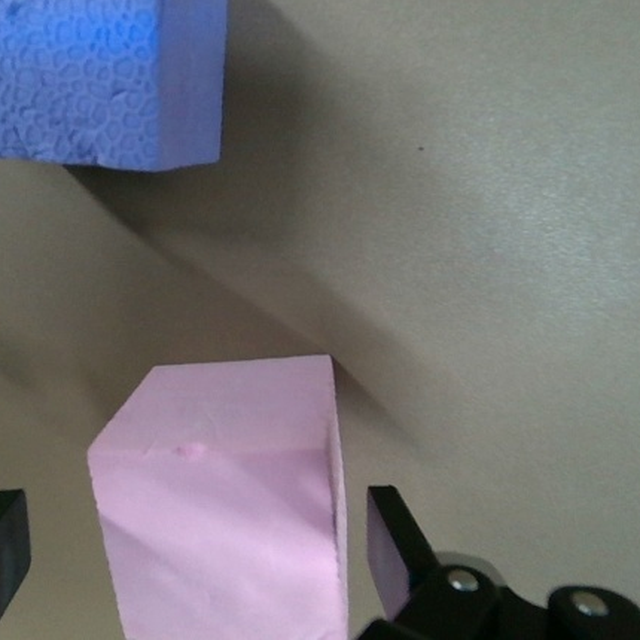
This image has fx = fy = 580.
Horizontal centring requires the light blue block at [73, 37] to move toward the right.
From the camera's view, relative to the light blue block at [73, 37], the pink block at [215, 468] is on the right.
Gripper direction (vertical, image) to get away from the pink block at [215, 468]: down.
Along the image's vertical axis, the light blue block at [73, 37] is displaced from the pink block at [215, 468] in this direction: up.
